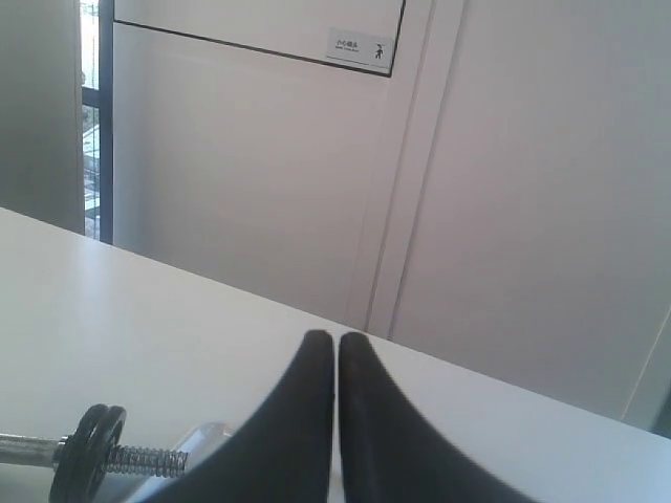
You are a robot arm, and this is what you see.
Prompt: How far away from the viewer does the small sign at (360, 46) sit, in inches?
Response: That's 46.9 in.

